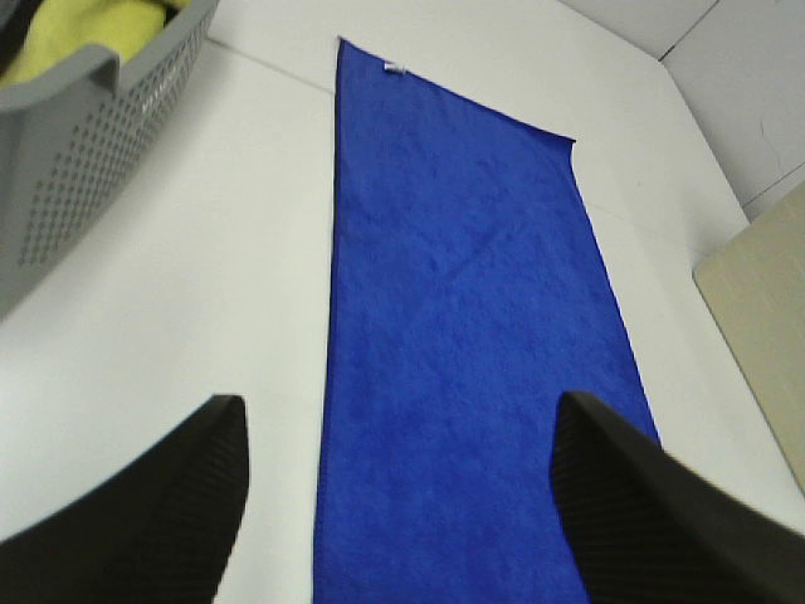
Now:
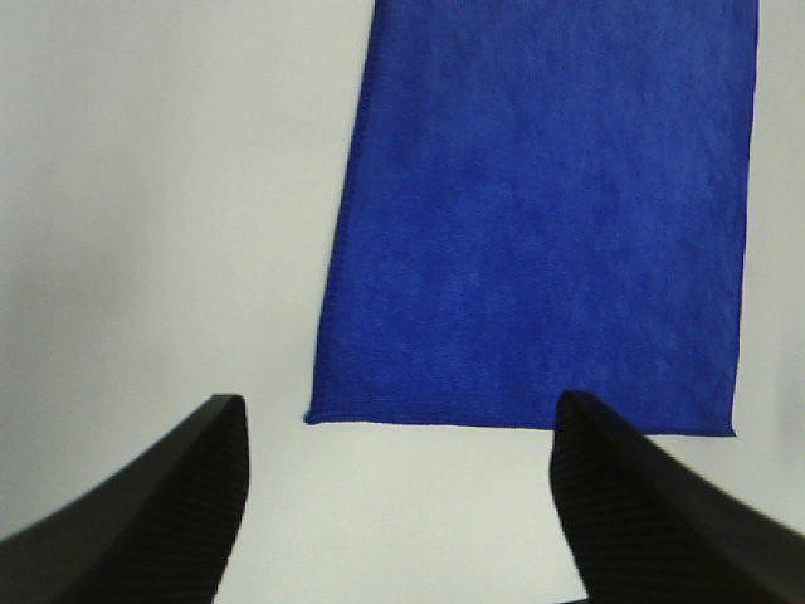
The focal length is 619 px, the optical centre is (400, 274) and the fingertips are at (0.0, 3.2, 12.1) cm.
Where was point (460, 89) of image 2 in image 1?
[395, 365]
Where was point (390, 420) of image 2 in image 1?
out of view
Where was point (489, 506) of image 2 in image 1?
out of view
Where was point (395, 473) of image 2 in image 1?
out of view
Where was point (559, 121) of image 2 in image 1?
[472, 377]
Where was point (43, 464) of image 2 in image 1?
out of view
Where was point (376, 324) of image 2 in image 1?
[357, 534]
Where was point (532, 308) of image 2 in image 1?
[484, 518]
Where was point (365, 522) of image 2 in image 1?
out of view
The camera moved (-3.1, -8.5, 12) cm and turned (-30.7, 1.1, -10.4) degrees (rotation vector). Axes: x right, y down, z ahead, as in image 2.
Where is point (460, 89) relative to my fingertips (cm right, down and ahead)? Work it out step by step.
Match in image 1: (395, 365)
Lens distortion: small
Corrected for the turn = (395, 365) rotated by (30.7, -1.1, 10.4) degrees = (397, 18)
Parallax in y = 18 - 89 = -71 px
Pixels from centre = 18 - 274 = -256 px
Depth = (focal length × move down - pixels from centre × move ahead) / parallax = (619 × (-8.5) - (-256) × 12) / (-71) = (-5261.5 - (-3072)) / (-71) = -2189.5 / (-71) = 30.8 cm
Right of the camera = (x - centre x) × depth / focal length = (460 - 400) × 30.8 / 619 = 3.0 cm
Down from the camera = (y - centre y) × depth / focal length = (89 - 274) × 30.8 / 619 = -9.2 cm
From the fingertips = (right, down, depth) - fingertips = (3.0, -9.2, 30.8) - (0.0, 3.2, 12.1) = (3.0, -12.4, 18.7) cm
Between the fingers? no
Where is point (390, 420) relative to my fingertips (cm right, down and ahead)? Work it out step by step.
Match in image 1: out of view, so can't triangulate
Estimated depth ≈ 27.7 cm
Right of the camera = (x - centre x) × depth / focal length = (390 - 400) × 27.7 / 619 = -0.4 cm
Down from the camera = (y - centre y) × depth / focal length = (420 - 274) × 27.7 / 619 = 6.5 cm
From the fingertips = (right, down, depth) - fingertips = (-0.4, 6.5, 27.7) - (0.0, 3.2, 12.1) = (-0.4, 3.3, 15.6) cm
Between the fingers? no
